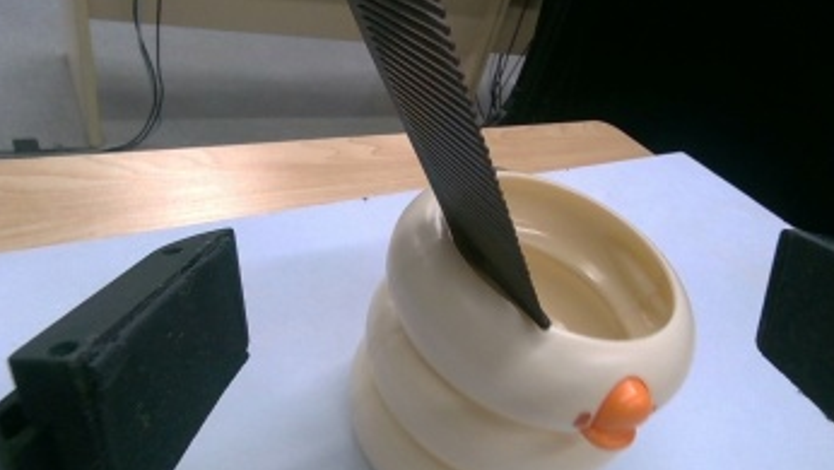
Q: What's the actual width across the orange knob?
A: 2.0 centimeters
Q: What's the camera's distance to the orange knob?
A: 13.5 centimeters
